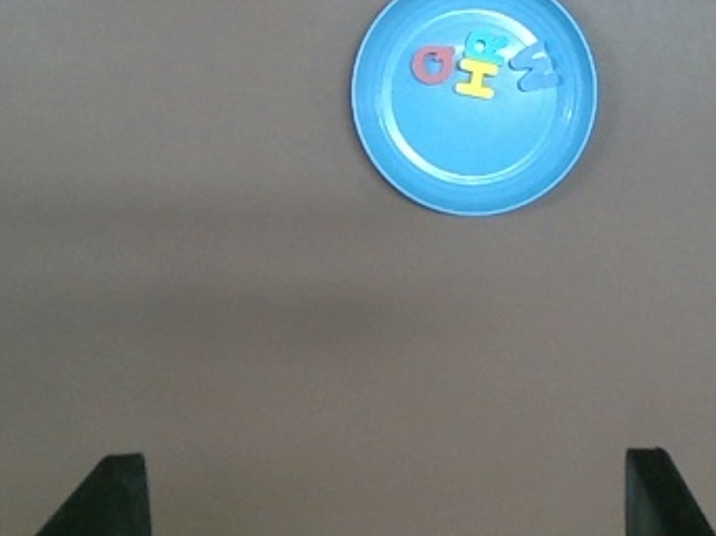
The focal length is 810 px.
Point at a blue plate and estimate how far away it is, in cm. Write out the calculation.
Position in the image: (474, 164)
Opposite edges: (350, 94), (597, 94)
Size in pixels = 597 - 350 = 247 px
Physical size ≈ 20.0 cm
Distance = focal length · physical size / size in pixels = 810 · 20.0 / 247 = 65.6 cm
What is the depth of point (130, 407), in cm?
71.1
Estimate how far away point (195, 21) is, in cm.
67.5
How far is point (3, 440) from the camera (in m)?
0.716
